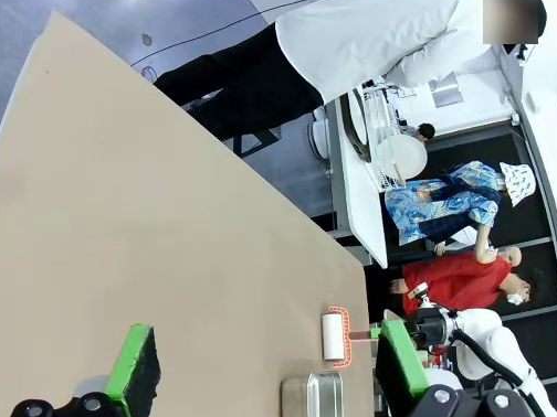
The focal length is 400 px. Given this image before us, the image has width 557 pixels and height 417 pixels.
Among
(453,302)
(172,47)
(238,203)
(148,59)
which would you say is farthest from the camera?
(453,302)

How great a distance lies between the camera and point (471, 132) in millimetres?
4842

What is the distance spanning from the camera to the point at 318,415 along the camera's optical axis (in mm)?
731

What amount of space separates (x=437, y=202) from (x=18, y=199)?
6.757 feet

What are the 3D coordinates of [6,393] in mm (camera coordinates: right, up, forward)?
(-210, -142, 236)

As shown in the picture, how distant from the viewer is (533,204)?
161.54 inches

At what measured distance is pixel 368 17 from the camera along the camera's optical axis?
101.7 centimetres

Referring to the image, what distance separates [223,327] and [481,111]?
5101 millimetres

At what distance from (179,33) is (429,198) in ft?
5.444

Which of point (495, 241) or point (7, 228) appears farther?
point (495, 241)

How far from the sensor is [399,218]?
2131mm

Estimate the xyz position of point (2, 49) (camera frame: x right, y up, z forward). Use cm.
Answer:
(-91.0, 54.4, 103.9)

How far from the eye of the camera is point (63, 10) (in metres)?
1.310

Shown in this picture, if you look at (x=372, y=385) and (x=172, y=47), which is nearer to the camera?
(x=372, y=385)

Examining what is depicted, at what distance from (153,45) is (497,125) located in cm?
451.3

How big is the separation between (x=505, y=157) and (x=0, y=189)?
17.288 ft

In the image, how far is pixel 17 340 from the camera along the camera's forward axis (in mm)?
260

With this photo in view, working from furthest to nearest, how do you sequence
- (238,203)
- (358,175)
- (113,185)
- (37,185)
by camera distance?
(358,175) → (238,203) → (113,185) → (37,185)

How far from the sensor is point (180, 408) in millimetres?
410

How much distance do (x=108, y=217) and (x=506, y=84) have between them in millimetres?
5470

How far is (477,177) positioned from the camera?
6.510 ft

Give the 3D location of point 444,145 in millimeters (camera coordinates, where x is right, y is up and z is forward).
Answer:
(2206, 849, 4980)
